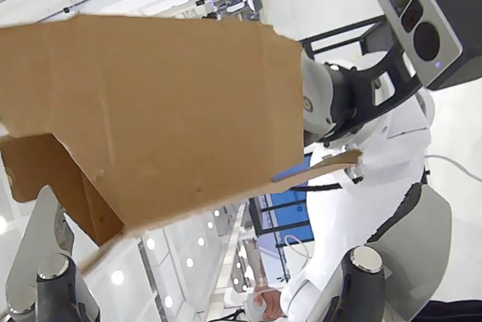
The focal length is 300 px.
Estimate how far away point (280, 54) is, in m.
0.13
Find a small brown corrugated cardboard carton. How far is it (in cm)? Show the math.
Pixel: (147, 122)
Edge pixels: (98, 15), (159, 225)
Span in pixels = sqrt((159 - 98)^2 + (225 - 15)^2) = 219 px
Physical span ≈ 7.9 cm
Depth = focal length * physical span / span in pixels = 300 * 7.9 / 219 = 10.8 cm
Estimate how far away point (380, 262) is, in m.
0.08
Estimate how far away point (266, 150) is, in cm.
12.4
